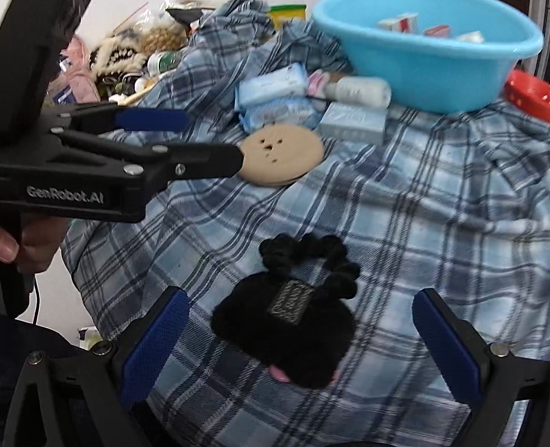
Work out how far pixel [274, 165] is from the camera's viewpoint. Measure in millimeters. Roughly is fine.
234
Of the two, pixel [450, 50] and pixel [407, 354], which one is farther back?
pixel [450, 50]
Estimate the true distance between pixel [268, 155] and pixel [362, 44]. Measure in millimeters. Roughly is fine.
156
Which sits further from the lens, pixel [268, 155] or pixel [438, 187]?
pixel [268, 155]
Let me know whether pixel [362, 44] is farther from the camera than 100 mm. Return a boolean.
true
Please report the distance between the lens and pixel [455, 177]. Measure in millimeters. Roughly is fine.
208
distance pixel [274, 165] and pixel [438, 187]
Measure in millimeters. Roughly is fine.
143
Find the real distance, not the image one, between pixel [455, 177] and pixel [450, 50]. Measure in millimeters. Roughly is fine.
115
